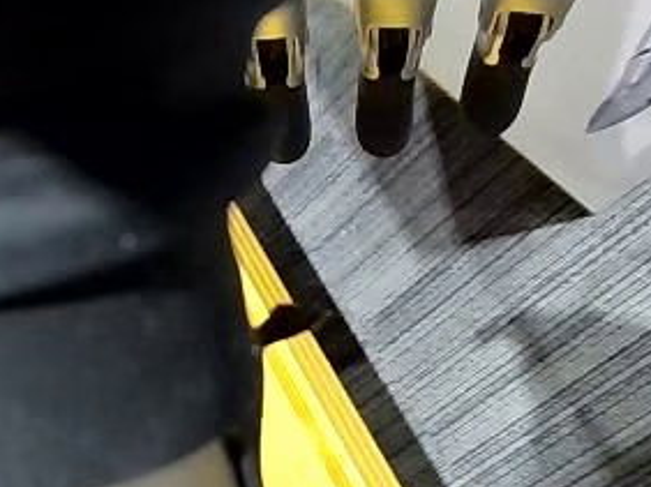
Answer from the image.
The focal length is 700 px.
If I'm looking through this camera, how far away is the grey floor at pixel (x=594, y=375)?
~0.503 metres

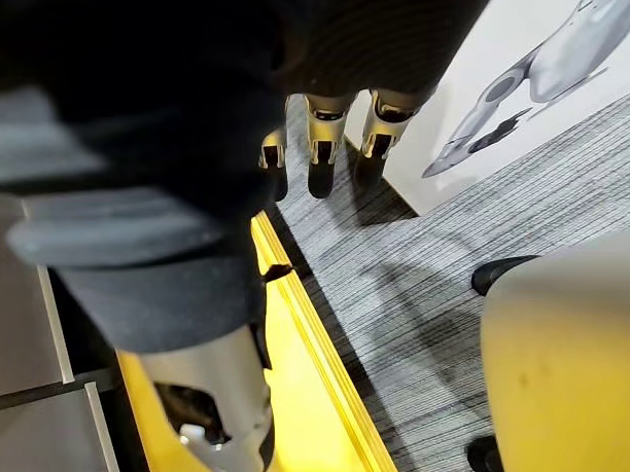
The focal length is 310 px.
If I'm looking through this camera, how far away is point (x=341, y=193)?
~0.562 metres

